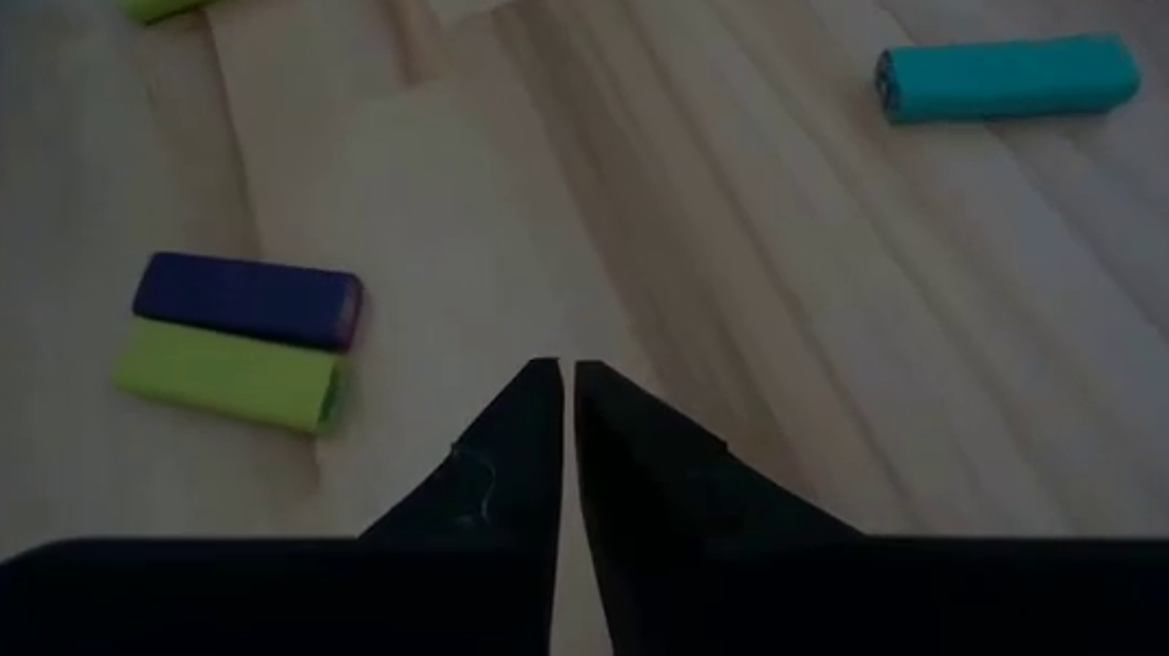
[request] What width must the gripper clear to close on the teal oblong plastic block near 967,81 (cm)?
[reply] About 2.5 cm.
